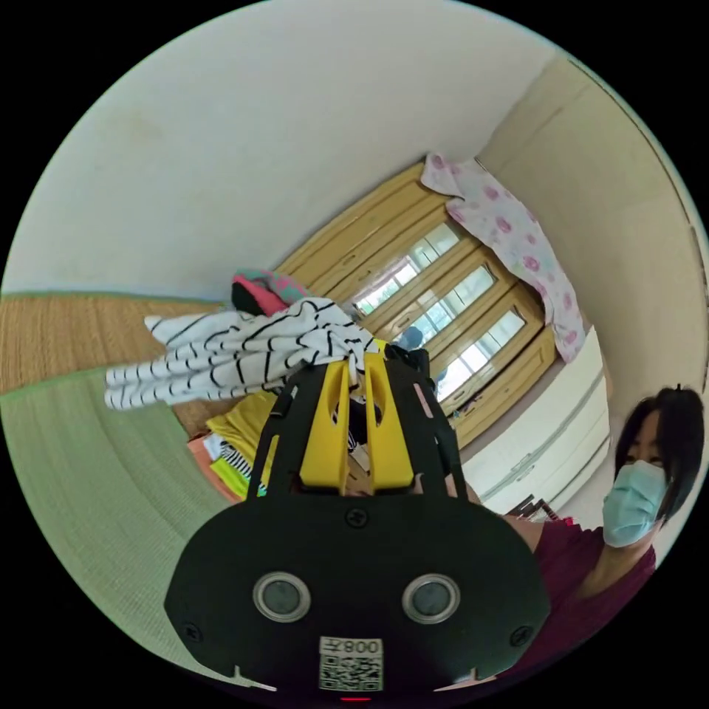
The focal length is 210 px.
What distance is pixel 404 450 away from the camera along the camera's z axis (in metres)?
0.07

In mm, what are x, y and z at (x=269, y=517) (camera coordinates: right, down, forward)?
(-25, 43, 45)

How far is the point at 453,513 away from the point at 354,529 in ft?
0.09

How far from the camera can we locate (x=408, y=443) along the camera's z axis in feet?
0.24

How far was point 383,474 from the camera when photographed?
0.06 meters

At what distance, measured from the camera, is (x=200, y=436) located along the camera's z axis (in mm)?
478

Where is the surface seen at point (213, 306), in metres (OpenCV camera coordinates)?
(-0.673, -0.257, 0.808)

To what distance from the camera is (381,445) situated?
0.238ft

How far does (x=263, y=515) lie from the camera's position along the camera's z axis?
0.148 feet

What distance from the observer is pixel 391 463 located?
67mm

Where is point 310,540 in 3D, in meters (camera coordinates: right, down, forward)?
(-0.012, 0.046, 0.041)

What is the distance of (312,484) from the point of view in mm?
62

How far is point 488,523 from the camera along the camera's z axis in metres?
0.04
